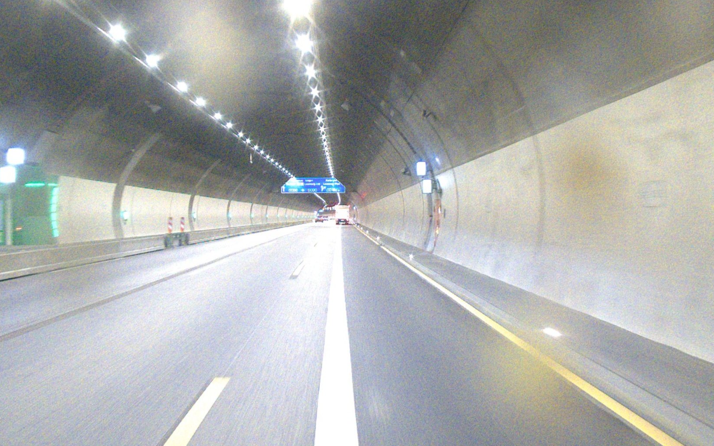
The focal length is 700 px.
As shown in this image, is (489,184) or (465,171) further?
(465,171)

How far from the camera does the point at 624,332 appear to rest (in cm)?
890

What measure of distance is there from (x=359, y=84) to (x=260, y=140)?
33.8 m

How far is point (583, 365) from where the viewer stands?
283 inches

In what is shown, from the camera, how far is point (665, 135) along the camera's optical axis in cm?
876

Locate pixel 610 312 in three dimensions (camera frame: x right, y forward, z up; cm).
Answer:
(354, 985, -119)

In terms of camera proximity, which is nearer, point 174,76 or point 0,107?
point 0,107

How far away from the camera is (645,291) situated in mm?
9034

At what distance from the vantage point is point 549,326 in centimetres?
964

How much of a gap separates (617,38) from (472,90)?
25.7 ft

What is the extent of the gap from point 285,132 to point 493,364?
5214cm

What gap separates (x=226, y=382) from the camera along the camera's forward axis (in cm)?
647

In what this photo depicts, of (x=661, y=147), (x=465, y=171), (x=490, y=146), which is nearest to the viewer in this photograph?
(x=661, y=147)

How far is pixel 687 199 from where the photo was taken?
8.28 m

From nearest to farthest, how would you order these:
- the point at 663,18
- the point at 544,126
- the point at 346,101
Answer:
the point at 663,18 → the point at 544,126 → the point at 346,101

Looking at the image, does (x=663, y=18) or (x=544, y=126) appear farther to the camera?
(x=544, y=126)

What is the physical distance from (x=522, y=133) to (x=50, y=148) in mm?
21409

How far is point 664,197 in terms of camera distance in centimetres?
885

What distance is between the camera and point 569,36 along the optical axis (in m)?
10.5

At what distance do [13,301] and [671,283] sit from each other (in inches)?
403

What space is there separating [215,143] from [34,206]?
2275cm

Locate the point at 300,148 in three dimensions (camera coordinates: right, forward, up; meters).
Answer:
(-5.85, 72.83, 7.38)

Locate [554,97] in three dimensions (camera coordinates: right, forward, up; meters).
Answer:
(3.44, 12.21, 2.07)
